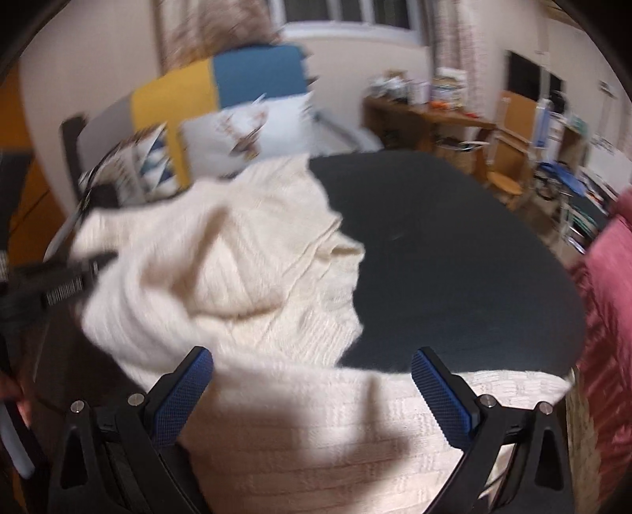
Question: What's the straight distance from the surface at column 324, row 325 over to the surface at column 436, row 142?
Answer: 1.166 m

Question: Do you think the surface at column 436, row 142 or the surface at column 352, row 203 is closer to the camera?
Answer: the surface at column 352, row 203

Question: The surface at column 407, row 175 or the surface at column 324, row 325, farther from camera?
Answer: the surface at column 407, row 175

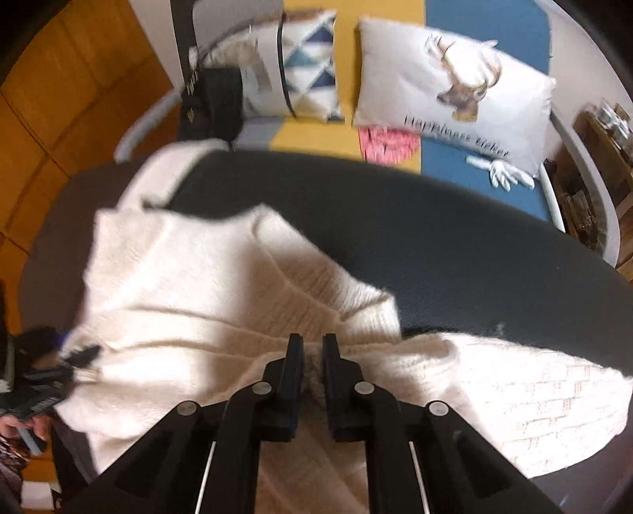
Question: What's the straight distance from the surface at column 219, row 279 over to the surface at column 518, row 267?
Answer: 0.290 m

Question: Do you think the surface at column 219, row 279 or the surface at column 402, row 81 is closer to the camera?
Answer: the surface at column 219, row 279

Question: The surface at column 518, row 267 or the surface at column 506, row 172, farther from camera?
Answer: the surface at column 506, row 172

